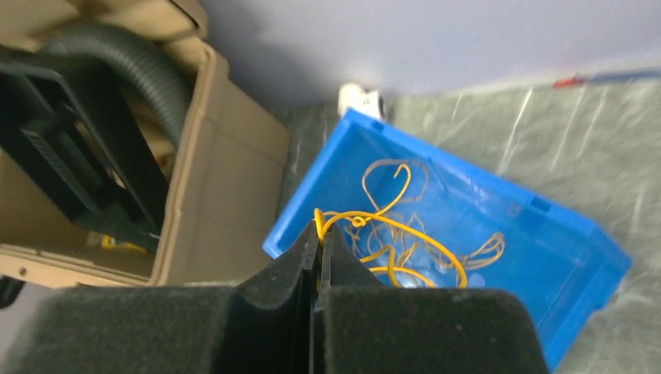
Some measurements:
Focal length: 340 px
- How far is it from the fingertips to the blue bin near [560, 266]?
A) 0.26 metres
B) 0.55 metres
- A
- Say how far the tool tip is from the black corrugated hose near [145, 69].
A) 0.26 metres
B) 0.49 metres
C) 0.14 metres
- A
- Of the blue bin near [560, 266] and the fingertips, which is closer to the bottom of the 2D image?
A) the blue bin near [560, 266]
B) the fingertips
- A
